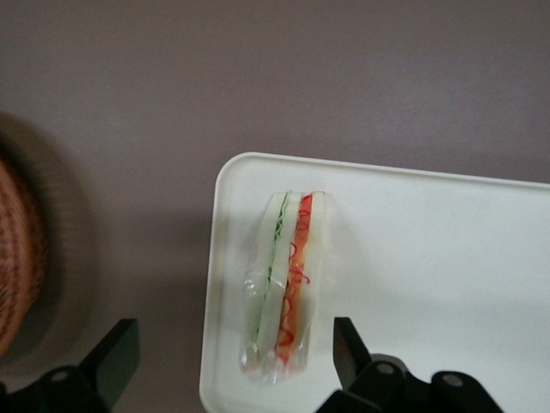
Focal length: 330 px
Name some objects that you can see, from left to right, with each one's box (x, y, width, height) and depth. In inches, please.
1. brown wicker basket: [0, 157, 46, 199]; 11.7 in
2. white tray: [200, 153, 350, 260]; 11.4 in
3. wrapped sandwich: [241, 192, 85, 190]; 11.4 in

